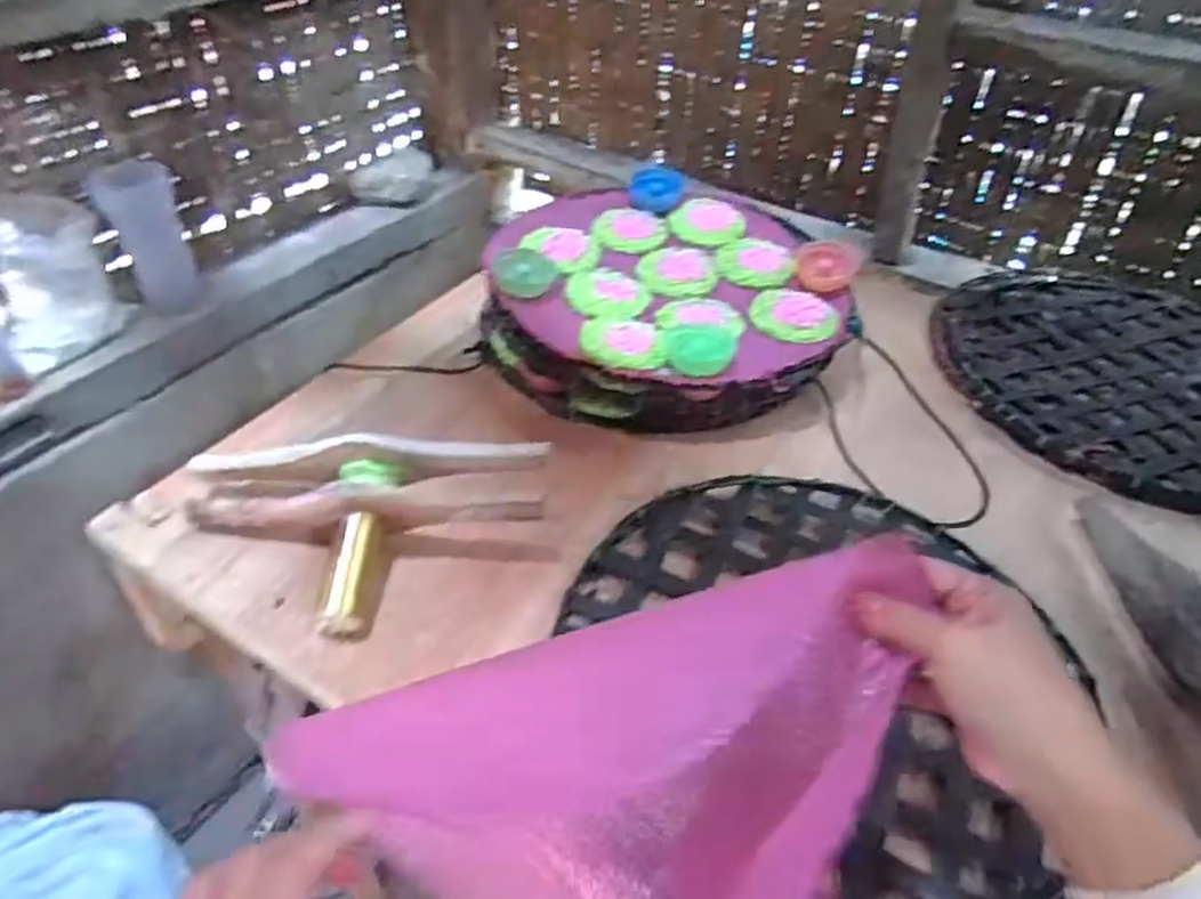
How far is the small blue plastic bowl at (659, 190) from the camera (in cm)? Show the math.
Endpoints: (626, 189), (685, 189)
Real size ≈ 6.7 cm
Size in pixels = 685 − 626 = 59 px
Focal length ≈ 790 px
Depth = focal length × real size / size in pixels = 790 × 6.7 / 59 = 89.7 cm
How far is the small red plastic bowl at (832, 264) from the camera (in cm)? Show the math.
Endpoints: (794, 267), (860, 267)
Real size ≈ 6.7 cm
Size in pixels = 860 − 794 = 66 px
Depth = focal length × real size / size in pixels = 790 × 6.7 / 66 = 80.2 cm
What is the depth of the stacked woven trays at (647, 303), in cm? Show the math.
Endpoints: (481, 314), (857, 314)
Real size ≈ 38.5 cm
Size in pixels = 857 − 481 = 376 px
Depth = focal length × real size / size in pixels = 790 × 38.5 / 376 = 80.9 cm
